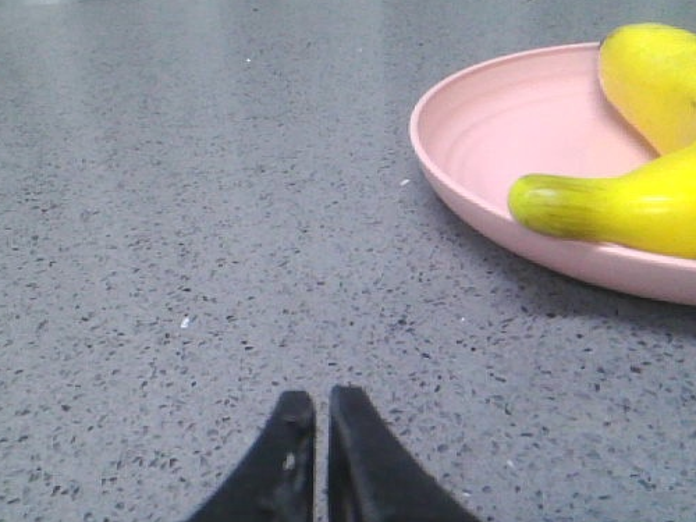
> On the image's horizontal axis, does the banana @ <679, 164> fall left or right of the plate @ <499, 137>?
right
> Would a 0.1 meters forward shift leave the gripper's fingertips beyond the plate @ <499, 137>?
no
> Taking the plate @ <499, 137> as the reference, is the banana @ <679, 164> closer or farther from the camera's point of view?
closer
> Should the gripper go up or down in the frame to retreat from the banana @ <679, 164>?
down
